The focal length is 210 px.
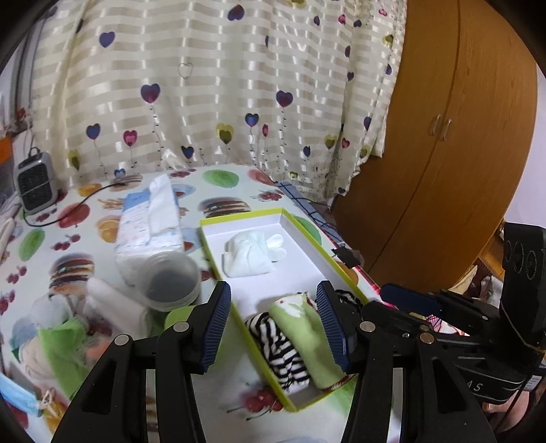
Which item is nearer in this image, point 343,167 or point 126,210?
point 126,210

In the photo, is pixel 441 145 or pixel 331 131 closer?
pixel 441 145

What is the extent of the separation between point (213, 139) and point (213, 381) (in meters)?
0.667

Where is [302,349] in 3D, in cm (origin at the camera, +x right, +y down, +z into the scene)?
(2.9, 11.3, 17.8)

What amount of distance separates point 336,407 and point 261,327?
125 millimetres

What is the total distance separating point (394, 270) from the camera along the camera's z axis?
90.2 cm

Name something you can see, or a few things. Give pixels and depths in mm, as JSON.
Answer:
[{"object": "green roll", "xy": [307, 335], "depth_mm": 186}, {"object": "yellow-rimmed box", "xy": [301, 256], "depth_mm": 332}]

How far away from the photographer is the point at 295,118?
714 mm

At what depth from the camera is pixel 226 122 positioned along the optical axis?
0.612m

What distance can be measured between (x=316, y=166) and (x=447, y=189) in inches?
23.60

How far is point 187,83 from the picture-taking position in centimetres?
45.5

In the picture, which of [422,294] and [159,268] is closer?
[422,294]

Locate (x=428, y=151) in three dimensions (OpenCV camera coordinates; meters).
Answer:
(0.645, -0.332, 0.642)

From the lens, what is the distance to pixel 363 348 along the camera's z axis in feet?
0.220

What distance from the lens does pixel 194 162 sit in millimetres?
625

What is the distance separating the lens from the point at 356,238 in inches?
42.66

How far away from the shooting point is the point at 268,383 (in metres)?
0.174

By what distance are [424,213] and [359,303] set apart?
742 mm
